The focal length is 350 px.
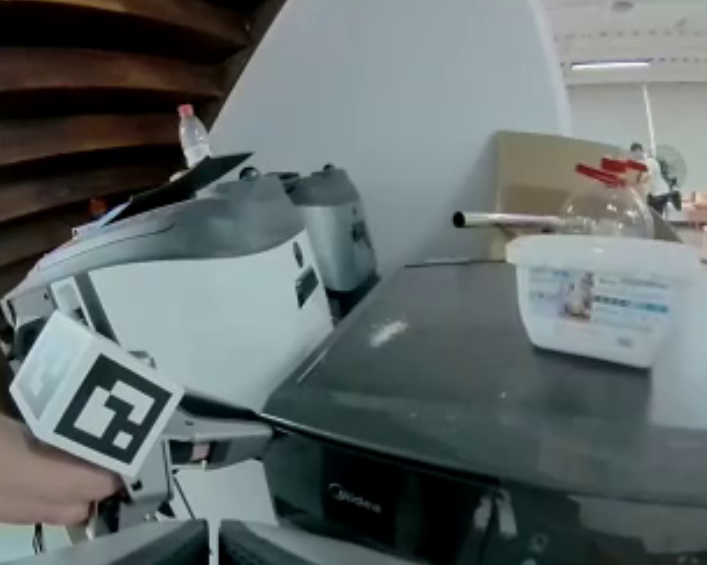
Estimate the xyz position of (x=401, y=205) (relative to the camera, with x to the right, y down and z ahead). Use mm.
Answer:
(211, -332, 1626)

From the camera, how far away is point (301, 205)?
115.8 centimetres

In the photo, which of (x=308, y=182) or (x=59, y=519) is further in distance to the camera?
(x=308, y=182)

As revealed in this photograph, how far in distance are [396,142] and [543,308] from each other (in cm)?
134.7

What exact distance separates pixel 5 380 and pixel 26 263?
0.561 m

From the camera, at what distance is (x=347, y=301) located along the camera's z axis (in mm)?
1277

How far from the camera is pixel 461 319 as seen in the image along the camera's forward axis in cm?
45.6

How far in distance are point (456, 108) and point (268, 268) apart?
124.2 cm

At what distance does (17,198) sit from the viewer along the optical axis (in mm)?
968

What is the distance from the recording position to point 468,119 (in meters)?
1.457

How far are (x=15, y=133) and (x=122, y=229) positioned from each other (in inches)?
36.31

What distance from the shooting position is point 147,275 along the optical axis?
0.463 meters

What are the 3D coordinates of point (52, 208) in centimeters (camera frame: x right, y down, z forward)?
(-121.0, -38.5, 112.9)

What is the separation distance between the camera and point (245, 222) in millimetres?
562

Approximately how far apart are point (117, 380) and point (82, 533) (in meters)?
0.135

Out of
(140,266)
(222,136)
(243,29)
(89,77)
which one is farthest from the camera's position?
(222,136)

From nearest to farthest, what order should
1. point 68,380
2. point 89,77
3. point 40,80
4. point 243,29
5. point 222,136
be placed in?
point 68,380, point 40,80, point 89,77, point 243,29, point 222,136

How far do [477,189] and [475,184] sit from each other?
0.067 feet

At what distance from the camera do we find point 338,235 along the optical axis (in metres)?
1.229

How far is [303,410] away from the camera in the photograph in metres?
0.301

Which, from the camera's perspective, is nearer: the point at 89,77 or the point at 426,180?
the point at 89,77

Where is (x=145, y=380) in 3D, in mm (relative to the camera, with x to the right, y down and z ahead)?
(-109, 51, 160)
